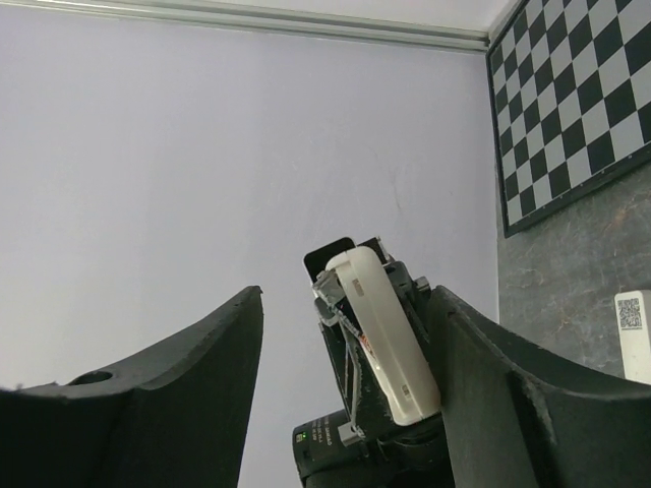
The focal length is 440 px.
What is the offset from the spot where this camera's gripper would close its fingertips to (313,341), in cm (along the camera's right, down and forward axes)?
(-2.5, 14.5, 58.7)

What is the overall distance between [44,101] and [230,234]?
380 millimetres

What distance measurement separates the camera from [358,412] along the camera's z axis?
0.215 m

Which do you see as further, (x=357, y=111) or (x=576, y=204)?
(x=357, y=111)

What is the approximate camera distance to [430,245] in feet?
2.524

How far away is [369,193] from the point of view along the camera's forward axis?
77.3 centimetres

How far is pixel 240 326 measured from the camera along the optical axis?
0.117 meters

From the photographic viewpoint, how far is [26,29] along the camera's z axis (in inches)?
30.22

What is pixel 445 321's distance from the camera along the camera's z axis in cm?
12.0

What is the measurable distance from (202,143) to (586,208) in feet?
1.934

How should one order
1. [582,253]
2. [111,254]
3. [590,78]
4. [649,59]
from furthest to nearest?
[111,254] → [582,253] → [590,78] → [649,59]

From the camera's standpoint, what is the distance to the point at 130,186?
29.23 inches

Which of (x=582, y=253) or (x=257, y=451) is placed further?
(x=257, y=451)

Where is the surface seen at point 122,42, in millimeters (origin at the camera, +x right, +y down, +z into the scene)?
(-349, -348, 775)

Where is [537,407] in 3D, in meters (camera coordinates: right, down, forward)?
(0.030, 0.023, 0.061)

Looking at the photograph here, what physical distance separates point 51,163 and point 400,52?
0.631m

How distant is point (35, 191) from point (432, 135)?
0.677 m

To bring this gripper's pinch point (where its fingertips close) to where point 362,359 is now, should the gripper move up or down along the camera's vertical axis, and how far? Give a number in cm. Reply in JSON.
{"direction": "down", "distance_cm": 3.3}

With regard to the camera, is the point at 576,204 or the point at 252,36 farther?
the point at 252,36

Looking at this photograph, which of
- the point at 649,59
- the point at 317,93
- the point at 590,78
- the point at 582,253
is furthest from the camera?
the point at 317,93

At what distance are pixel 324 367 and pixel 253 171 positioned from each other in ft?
1.157

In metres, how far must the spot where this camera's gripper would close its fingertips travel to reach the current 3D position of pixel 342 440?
0.191

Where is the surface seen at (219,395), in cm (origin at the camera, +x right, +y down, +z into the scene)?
(-2.3, 3.4, 9.9)

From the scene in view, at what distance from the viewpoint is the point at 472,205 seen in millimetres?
785

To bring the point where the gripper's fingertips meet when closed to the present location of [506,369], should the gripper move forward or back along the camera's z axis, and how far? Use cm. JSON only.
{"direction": "back", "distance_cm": 7.2}

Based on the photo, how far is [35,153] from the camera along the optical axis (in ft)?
2.429

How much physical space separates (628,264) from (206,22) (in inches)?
29.56
